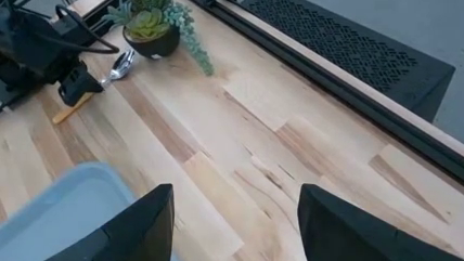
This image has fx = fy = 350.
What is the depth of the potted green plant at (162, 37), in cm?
61.2
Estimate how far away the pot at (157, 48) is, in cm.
61.4
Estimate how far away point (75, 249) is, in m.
0.066
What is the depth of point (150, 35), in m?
0.594
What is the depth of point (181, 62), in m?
0.631
